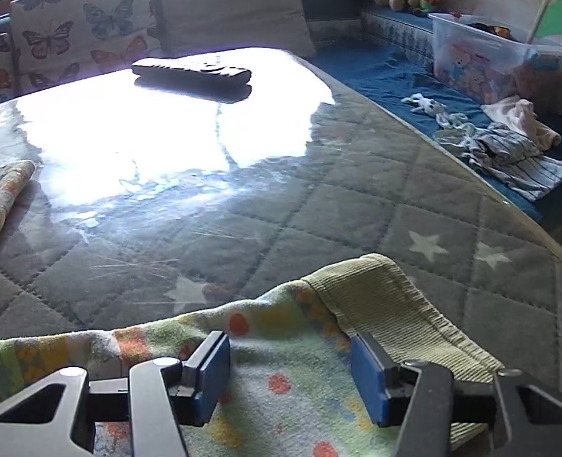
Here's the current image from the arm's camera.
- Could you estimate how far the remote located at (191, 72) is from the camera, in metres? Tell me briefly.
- 0.452 metres or so.
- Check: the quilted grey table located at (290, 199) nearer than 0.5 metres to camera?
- yes
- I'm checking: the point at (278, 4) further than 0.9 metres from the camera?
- yes
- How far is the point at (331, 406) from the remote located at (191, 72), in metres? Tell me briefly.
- Just about 0.408 metres.
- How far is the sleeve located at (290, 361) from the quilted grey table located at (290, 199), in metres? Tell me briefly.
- Estimated: 0.131 metres.
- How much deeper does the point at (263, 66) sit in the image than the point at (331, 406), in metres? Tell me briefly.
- It's 0.366 metres deeper.
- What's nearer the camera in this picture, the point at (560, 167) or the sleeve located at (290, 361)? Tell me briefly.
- The nearer one is the sleeve located at (290, 361).
